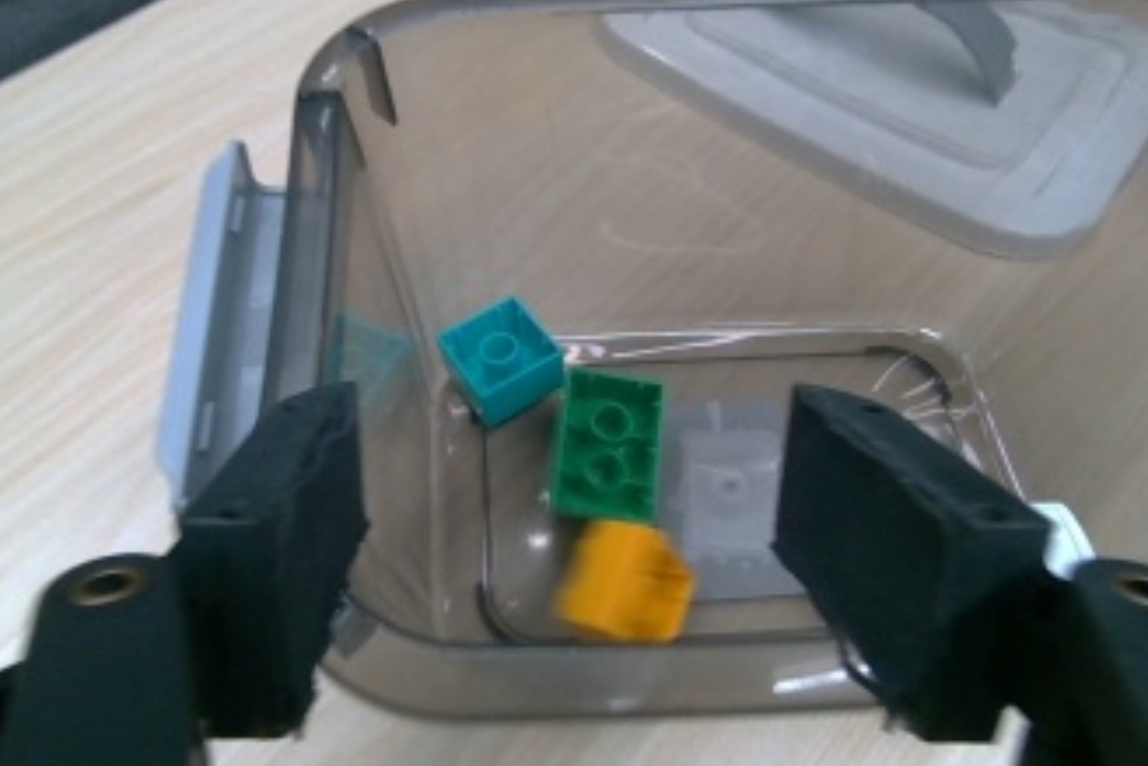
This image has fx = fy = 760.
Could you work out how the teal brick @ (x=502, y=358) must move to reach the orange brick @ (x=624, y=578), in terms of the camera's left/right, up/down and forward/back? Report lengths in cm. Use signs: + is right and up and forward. [+4, -7, -3]
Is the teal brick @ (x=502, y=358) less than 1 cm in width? no
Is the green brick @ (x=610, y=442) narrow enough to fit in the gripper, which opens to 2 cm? no
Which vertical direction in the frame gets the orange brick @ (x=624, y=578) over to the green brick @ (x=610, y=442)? up
